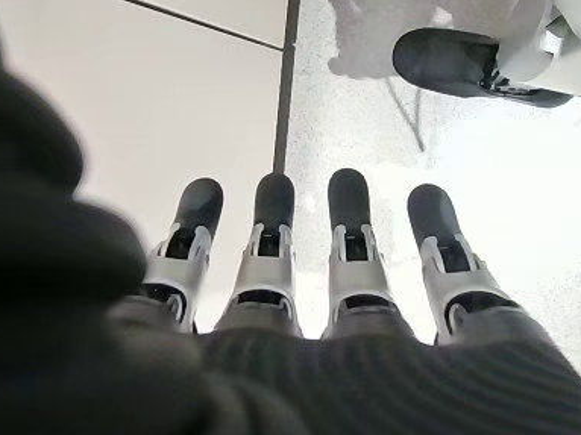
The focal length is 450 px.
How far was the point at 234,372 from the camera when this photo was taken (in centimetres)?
6.5

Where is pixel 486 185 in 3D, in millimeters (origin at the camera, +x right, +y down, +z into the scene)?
(211, -36, 490)

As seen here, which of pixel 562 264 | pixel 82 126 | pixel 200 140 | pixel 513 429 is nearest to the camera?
pixel 513 429

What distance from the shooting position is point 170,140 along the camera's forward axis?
0.999 ft

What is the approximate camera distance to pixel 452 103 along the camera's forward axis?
0.485 meters

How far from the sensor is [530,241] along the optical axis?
48.7 cm

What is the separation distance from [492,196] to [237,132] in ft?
0.940

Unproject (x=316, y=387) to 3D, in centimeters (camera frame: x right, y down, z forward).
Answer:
(0.3, 2.3, 6.3)

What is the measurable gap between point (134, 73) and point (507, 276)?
0.434 meters

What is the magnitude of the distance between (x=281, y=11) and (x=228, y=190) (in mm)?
183

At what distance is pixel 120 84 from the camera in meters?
0.251

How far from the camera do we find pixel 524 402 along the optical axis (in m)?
0.062

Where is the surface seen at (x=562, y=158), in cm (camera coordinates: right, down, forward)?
(27.6, -6.1, 46.2)

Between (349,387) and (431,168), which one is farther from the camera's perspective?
(431,168)

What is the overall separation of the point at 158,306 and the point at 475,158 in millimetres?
467

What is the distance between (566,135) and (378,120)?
7.38 inches

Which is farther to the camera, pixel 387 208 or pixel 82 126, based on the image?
pixel 387 208

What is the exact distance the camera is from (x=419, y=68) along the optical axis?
0.471 metres

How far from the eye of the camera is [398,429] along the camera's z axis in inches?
2.25

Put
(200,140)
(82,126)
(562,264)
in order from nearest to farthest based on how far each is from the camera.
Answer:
1. (82,126)
2. (200,140)
3. (562,264)

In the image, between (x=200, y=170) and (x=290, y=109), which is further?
(x=290, y=109)

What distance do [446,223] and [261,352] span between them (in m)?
0.066

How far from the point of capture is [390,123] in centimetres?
50.7
